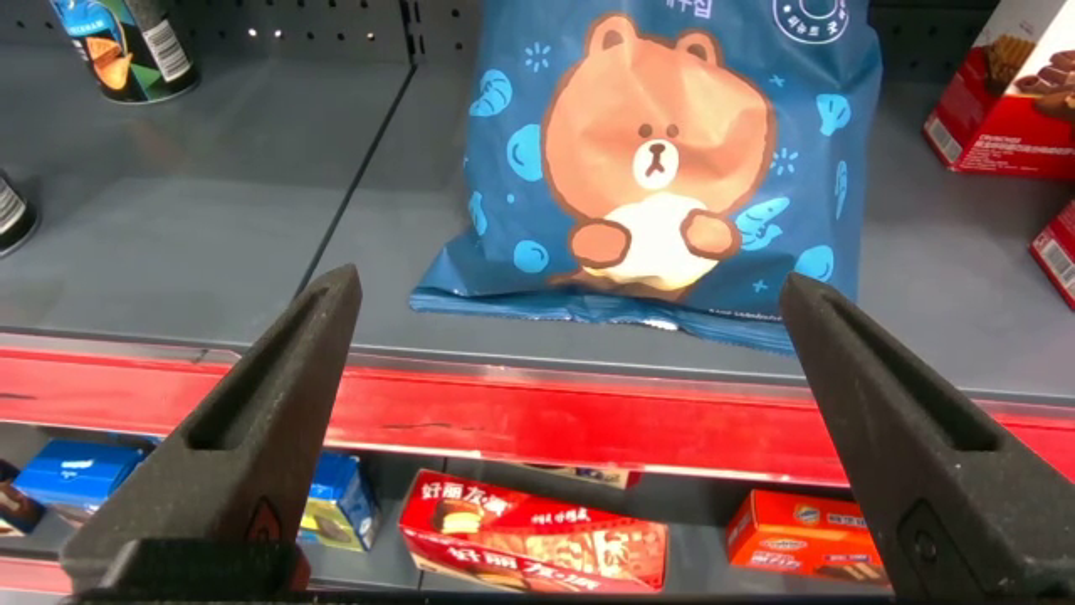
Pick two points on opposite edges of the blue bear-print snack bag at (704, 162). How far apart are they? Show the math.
True span ≈ 14.4 cm
Opposite edges: (470, 135), (863, 181)
Span in the image = √((863 − 470)² + (181 − 135)²) = 396 px
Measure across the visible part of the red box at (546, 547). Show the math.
True span ≈ 21.9 cm
Opposite edges: (401, 514), (663, 575)
Span in the image = √((663 − 401)² + (575 − 514)²) = 269 px
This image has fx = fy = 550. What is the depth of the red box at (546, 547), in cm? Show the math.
Distance from the camera = focal length × true span ÷ span in the image = 550 × 21.9 ÷ 269 = 44.8 cm
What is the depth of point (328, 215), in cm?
28.5
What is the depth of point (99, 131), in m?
0.348
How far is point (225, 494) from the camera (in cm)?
6.8
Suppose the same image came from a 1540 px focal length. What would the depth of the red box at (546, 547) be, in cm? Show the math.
Distance from the camera = focal length × true span ÷ span in the image = 1540 × 21.9 ÷ 269 = 125.4 cm
